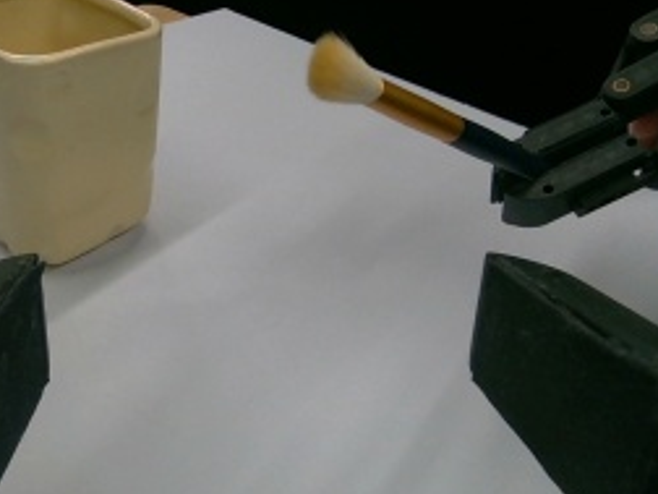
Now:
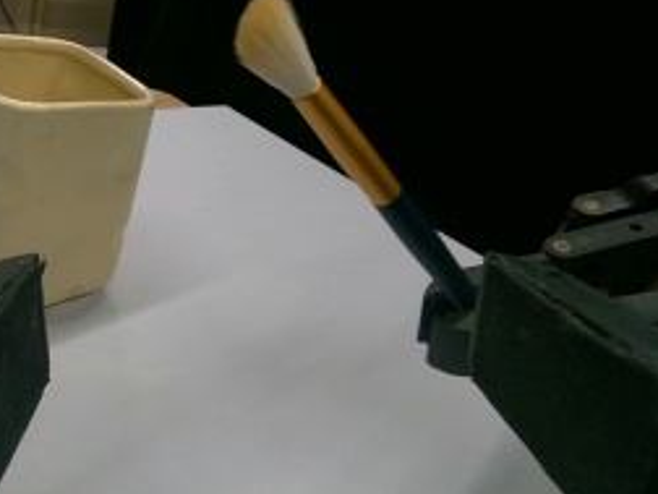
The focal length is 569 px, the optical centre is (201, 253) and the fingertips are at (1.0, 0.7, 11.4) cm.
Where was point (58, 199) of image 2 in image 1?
[86, 146]
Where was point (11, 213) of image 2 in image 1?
[43, 167]
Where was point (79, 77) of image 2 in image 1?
[78, 13]
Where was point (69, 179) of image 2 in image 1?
[92, 123]
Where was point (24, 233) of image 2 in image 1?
[59, 185]
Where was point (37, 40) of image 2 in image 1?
out of view
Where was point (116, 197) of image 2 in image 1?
[140, 132]
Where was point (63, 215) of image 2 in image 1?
[93, 160]
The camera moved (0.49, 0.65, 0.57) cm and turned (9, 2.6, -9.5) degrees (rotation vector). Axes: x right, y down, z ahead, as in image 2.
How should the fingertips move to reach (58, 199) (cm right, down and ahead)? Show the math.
Same point in image 1: (86, 146)
Lens distortion: small
Corrected for the turn = (86, 146) rotated by (-9, -2.6, 9.5) degrees = (73, 216)
Shift in y = 216 - 199 = 17 px
Pixels from centre = 216 - 253 = -37 px
Depth = (focal length * move down - pixels from centre * move ahead) / shift = (569 * 0.65 - (-37) * 0.57) / 17 = (369.85 - (-21.09)) / 17 = 390.94 / 17 = 23.0 cm
Right of the camera = (x - centre x) * depth / focal length = (58 - 201) * 23.0 / 569 = -5.8 cm
Down from the camera = (y - centre y) * depth / focal length = (199 - 253) * 23.0 / 569 = -2.2 cm
From the fingertips = (right, down, depth) - fingertips = (-5.8, -2.2, 23.0) - (1.0, 0.7, 11.4) = (-6.8, -2.9, 11.6) cm
Between the fingers? no
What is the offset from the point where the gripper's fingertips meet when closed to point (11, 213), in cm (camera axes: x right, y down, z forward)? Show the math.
Same point in image 1: (43, 167)
Lens distortion: small
Corrected for the turn = (43, 167) rotated by (-9, -2.6, 9.5) degrees = (27, 229)
Shift in x = 27 - 11 = 16 px
Pixels from centre = 27 - 201 = -174 px
Depth = (focal length * move right - pixels from centre * move ahead) / shift = (569 * 0.49 - (-174) * 0.57) / 16 = (278.81 - (-99.18)) / 16 = 377.99 / 16 = 23.6 cm
Right of the camera = (x - centre x) * depth / focal length = (11 - 201) * 23.6 / 569 = -7.9 cm
Down from the camera = (y - centre y) * depth / focal length = (213 - 253) * 23.6 / 569 = -1.7 cm
From the fingertips = (right, down, depth) - fingertips = (-7.9, -1.7, 23.6) - (1.0, 0.7, 11.4) = (-8.9, -2.4, 12.2) cm
Between the fingers? no
